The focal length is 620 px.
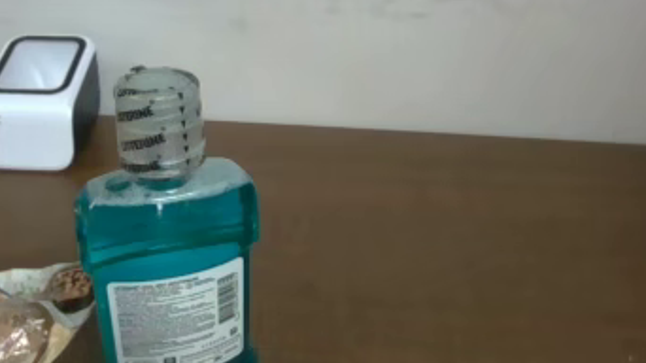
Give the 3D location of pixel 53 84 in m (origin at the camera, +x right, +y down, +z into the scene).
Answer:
(-0.234, -0.085, 0.510)

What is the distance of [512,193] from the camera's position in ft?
1.74

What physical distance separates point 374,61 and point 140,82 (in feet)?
1.35

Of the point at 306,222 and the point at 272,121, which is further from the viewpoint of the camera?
the point at 272,121

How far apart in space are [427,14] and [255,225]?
15.33 inches

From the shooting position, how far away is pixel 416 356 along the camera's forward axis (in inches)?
13.82

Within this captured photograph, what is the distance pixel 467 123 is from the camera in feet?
2.09

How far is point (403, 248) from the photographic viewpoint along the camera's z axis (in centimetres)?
44.9

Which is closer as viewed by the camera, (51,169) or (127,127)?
(127,127)

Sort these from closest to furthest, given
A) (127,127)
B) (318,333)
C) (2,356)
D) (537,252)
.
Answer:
(127,127) → (2,356) → (318,333) → (537,252)

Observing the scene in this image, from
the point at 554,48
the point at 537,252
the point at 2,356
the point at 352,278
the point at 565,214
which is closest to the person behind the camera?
the point at 2,356

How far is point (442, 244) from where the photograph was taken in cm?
45.5

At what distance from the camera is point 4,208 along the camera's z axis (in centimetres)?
45.9

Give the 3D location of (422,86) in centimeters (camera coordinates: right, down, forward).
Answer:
(9.5, -9.3, 61.8)

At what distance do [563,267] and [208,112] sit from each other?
1.208 ft

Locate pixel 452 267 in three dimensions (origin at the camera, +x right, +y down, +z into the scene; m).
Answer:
(0.087, 0.059, 0.432)

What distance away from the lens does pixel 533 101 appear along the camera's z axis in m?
0.62

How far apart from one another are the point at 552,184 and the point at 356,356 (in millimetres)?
287

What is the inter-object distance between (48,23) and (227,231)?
457 millimetres

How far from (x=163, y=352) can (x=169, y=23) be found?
0.41m

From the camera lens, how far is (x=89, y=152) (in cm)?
55.0

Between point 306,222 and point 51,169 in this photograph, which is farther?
point 51,169

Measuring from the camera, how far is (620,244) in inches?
18.58
